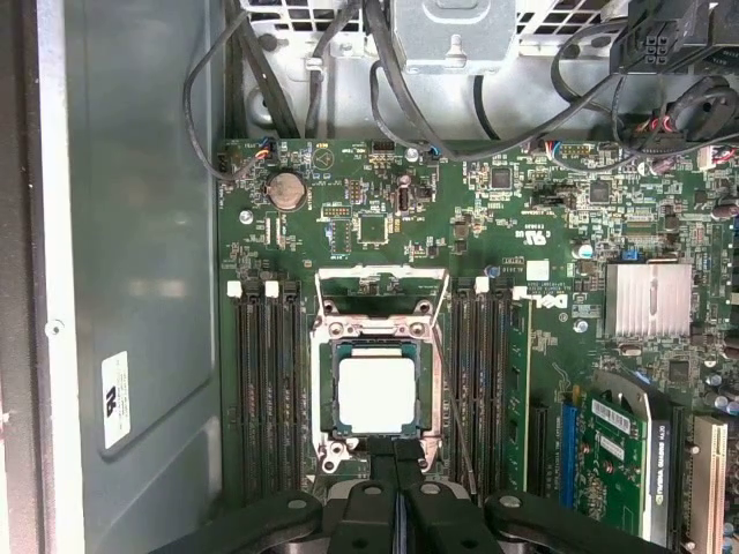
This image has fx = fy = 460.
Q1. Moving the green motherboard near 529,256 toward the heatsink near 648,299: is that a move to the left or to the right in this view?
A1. right

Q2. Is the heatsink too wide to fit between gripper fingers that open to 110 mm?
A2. no

